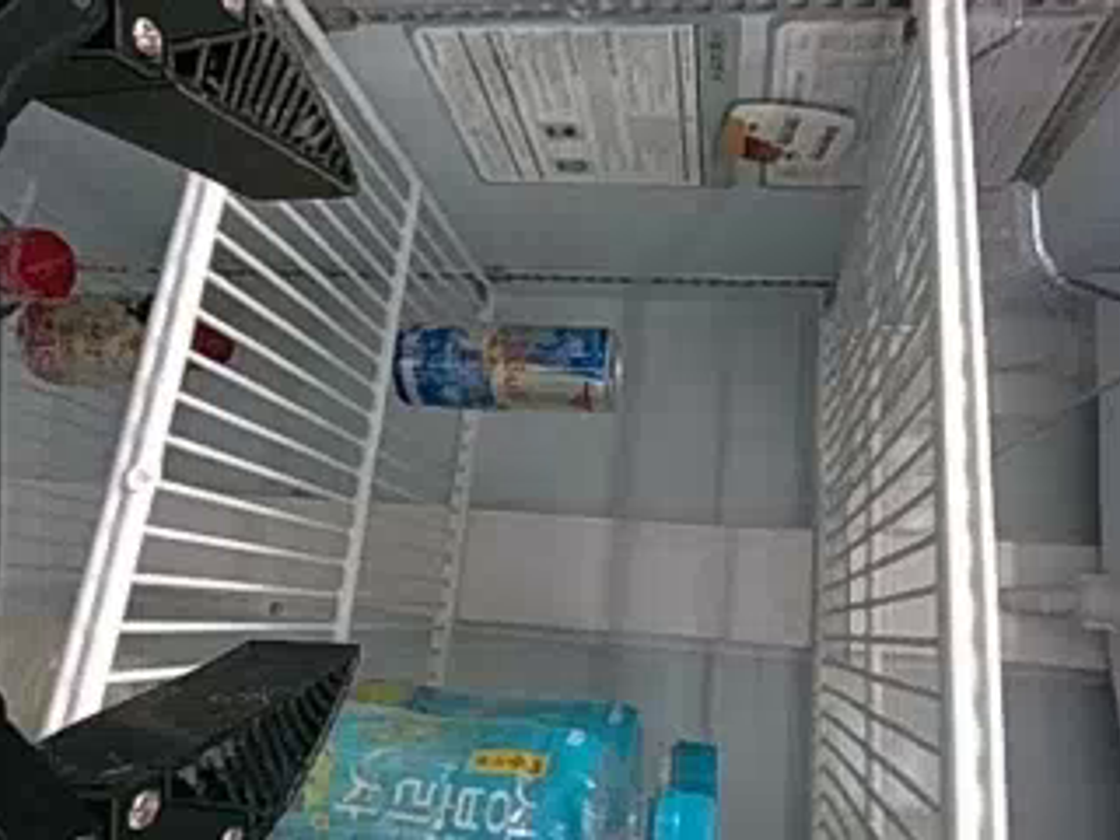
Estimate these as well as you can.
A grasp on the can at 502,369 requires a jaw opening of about 0.048 m.
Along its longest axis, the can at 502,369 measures 0.134 m.
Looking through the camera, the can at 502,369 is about 0.444 m away.
